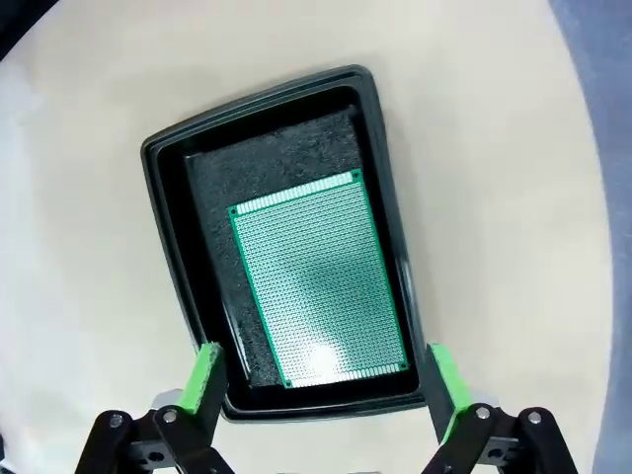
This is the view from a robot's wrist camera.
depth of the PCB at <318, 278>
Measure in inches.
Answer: around 8.0 in
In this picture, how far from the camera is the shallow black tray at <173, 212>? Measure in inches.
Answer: around 7.9 in
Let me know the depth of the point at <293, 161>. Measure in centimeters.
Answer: around 19.5 cm
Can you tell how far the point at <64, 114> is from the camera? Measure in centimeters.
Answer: around 23.3 cm
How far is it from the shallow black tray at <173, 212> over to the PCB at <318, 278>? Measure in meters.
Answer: around 0.095 m
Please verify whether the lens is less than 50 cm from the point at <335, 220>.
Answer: yes
